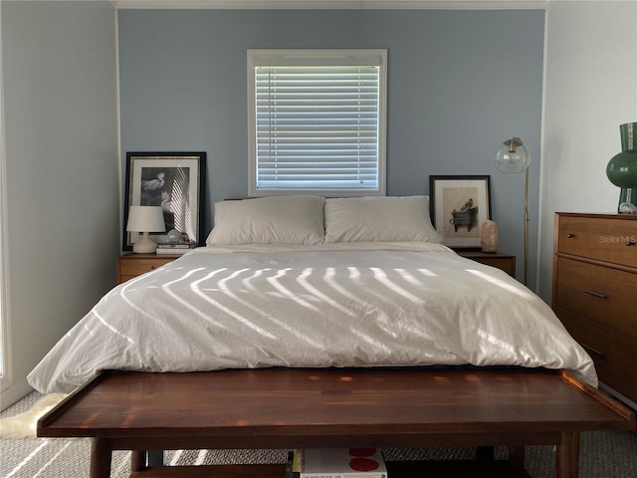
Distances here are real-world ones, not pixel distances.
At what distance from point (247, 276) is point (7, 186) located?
1.59 metres

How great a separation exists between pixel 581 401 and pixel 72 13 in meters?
3.63

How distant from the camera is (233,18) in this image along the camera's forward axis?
381 centimetres

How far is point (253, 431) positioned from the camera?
51.6 inches

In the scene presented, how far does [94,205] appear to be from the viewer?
3539mm

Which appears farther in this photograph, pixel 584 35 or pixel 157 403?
pixel 584 35

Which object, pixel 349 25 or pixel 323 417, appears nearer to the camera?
pixel 323 417

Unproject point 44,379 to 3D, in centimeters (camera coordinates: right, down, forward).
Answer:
(-95, 49, 163)

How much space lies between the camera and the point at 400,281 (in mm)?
1782

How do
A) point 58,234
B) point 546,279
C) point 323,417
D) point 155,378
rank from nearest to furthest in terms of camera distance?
point 323,417 → point 155,378 → point 58,234 → point 546,279

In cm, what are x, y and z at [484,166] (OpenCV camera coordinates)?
(137, -60, 390)

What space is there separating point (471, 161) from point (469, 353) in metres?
2.59

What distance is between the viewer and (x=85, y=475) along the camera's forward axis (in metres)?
1.85

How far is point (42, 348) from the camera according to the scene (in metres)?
2.87

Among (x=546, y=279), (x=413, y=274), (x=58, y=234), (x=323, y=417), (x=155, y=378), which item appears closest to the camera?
(x=323, y=417)

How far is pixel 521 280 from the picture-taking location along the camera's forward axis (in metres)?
3.93

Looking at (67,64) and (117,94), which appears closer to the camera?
(67,64)

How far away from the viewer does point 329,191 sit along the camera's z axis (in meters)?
3.92

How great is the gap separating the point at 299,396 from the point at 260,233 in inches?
71.8

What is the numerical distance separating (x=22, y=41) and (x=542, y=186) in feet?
12.4

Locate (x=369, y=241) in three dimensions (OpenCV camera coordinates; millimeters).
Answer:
(345, 17, 3176)

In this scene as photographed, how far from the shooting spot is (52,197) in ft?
9.70

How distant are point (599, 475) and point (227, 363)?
1.52 meters
